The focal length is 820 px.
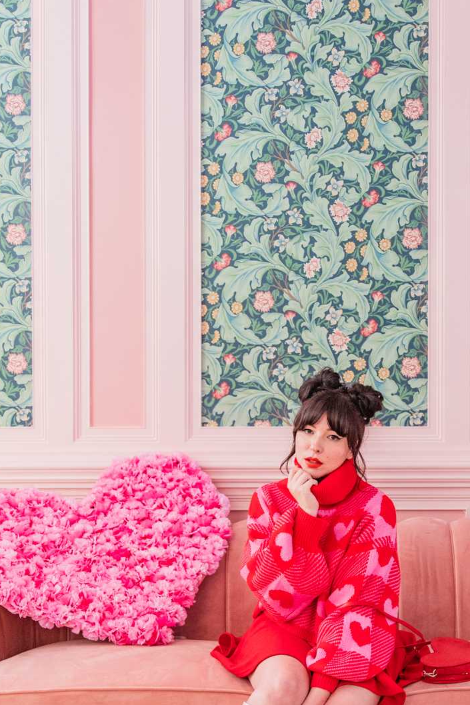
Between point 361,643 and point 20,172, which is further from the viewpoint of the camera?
point 20,172

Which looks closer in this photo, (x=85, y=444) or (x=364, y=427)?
(x=364, y=427)

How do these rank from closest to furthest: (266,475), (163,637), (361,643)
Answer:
1. (361,643)
2. (163,637)
3. (266,475)

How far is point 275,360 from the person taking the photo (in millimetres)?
2841

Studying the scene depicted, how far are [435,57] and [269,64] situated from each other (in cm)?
56

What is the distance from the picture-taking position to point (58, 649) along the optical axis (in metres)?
2.28

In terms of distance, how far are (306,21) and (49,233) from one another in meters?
1.12

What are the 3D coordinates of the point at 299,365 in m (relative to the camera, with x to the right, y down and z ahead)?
(0.22, 0.05, 2.83)

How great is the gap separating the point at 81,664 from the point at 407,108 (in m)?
2.06

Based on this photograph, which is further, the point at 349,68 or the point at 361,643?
the point at 349,68

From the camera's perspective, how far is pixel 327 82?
2926 millimetres

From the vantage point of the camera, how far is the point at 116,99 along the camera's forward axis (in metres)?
3.00

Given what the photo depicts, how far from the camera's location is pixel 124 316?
2.93 metres

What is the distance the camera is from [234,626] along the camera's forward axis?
2.45m

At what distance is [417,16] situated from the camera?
292cm

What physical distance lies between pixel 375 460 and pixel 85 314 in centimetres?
112

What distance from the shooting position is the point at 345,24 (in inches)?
116

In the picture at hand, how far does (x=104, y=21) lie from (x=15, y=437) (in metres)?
1.44

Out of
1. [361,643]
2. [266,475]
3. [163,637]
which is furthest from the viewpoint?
[266,475]

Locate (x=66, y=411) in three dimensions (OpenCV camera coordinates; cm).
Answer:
(-57, 21, 288)

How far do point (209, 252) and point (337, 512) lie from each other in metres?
1.19

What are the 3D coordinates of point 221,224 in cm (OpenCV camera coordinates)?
(-4, -42, 291)

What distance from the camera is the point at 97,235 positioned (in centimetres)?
297
